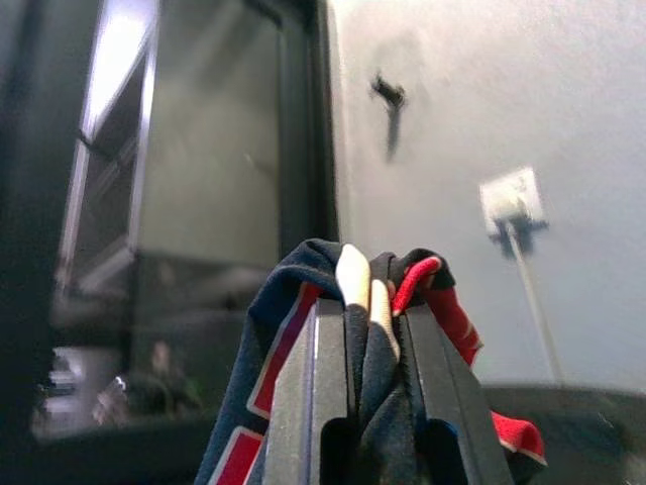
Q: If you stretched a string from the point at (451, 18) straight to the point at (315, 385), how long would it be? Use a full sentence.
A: A straight line from the point at (451, 18) to the point at (315, 385) would be 82.6 cm long.
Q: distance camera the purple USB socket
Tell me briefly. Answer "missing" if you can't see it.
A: missing
